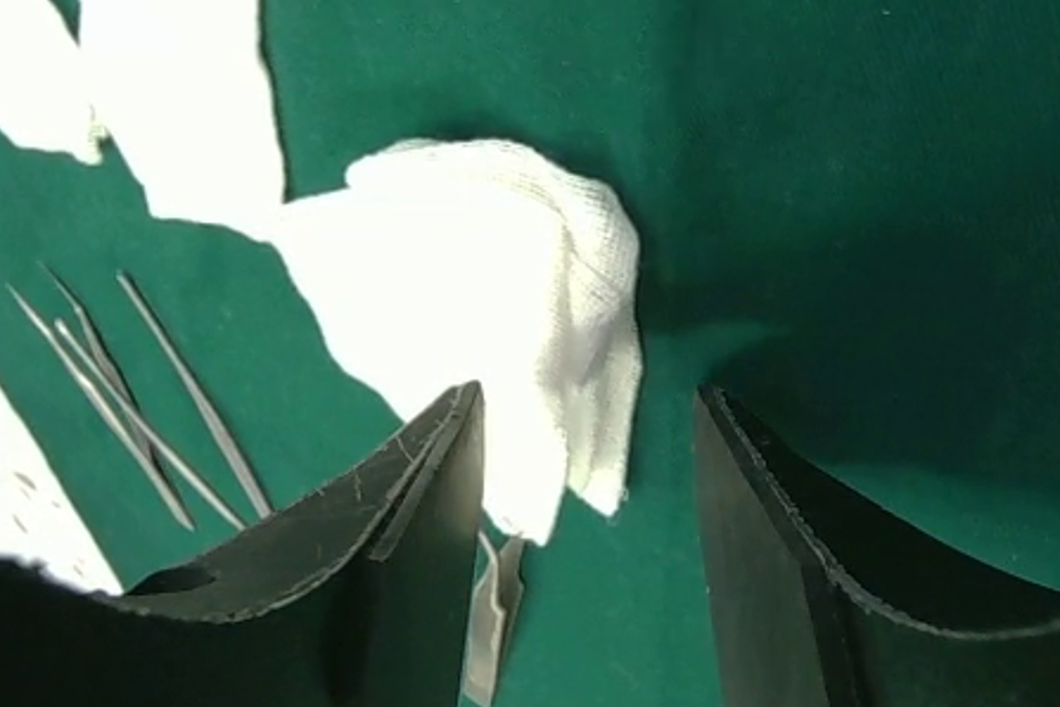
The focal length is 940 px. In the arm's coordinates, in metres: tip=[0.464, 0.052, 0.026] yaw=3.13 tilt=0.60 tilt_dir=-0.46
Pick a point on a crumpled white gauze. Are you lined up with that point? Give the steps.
Crumpled white gauze: at (494, 269)
Going straight down, the gripper lands at: (618, 372)
Offset right in the picture: about -0.016 m
Offset up in the picture: about 0.021 m
Picture right, in the arm's axes = (cos(yaw), sin(yaw)) = (cos(3.13), sin(3.13)) = (-1.000, 0.012)
Picture up, in the arm's axes = (-sin(yaw), cos(yaw)) = (-0.012, -1.000)
Move = offset right * picture right + offset up * picture up = -0.016 * (-1.000, 0.012) + 0.021 * (-0.012, -1.000) = (0.016, -0.021) m
New position = tip + move = (0.464, 0.052) + (0.016, -0.021) = (0.480, 0.031) m
Distance to move = sqrt(0.016^2 + (-0.021)^2) = 0.026 m
Lined up (within 0.02 m)? 0.026 >= 0.02, so no
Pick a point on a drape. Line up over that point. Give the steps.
Drape: at (1004, 67)
Going straight down, the gripper lands at: (618, 372)
Offset right in the picture: about 0.046 m
Offset up in the picture: about 0.062 m
Picture right, in the arm's axes = (cos(yaw), sin(yaw)) = (cos(3.13), sin(3.13)) = (-1.000, 0.012)
Picture up, in the arm's axes = (-sin(yaw), cos(yaw)) = (-0.012, -1.000)
Move = offset right * picture right + offset up * picture up = 0.046 * (-1.000, 0.012) + 0.062 * (-0.012, -1.000) = (-0.047, -0.061) m
New position = tip + move = (0.464, 0.052) + (-0.047, -0.061) = (0.417, -0.009) m
Distance to move = sqrt((-0.047)^2 + (-0.061)^2) = 0.077 m
Lined up before the move (within 0.02 m)? 0.077 >= 0.02, so no
